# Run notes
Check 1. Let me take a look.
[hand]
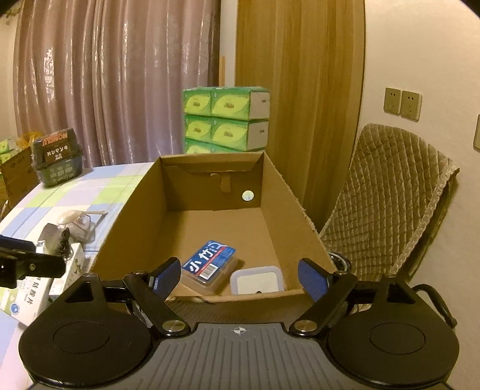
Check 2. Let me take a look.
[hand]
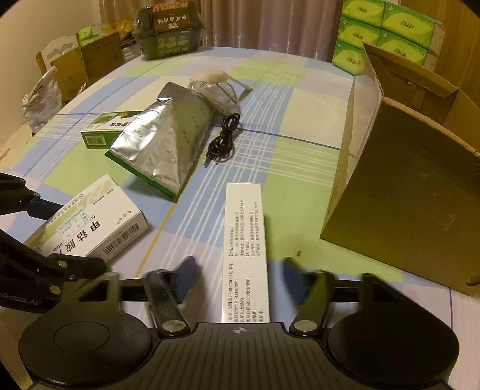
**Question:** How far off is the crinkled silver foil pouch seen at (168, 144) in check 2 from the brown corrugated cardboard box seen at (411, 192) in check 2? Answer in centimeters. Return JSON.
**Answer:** {"result_cm": 20.9}

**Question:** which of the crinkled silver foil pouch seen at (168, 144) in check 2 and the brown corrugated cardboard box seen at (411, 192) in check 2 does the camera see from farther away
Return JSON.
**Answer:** {"result": "crinkled silver foil pouch"}

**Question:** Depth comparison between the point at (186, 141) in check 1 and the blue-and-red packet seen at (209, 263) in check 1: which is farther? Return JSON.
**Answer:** {"result": "point at (186, 141) in check 1"}

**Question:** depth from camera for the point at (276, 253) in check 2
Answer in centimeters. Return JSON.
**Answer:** {"result_cm": 17.6}

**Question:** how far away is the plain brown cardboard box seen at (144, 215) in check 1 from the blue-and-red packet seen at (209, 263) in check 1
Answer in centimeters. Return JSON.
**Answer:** {"result_cm": 13.0}

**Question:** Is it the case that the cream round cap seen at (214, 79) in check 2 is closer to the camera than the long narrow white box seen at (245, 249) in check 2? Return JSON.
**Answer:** {"result": false}

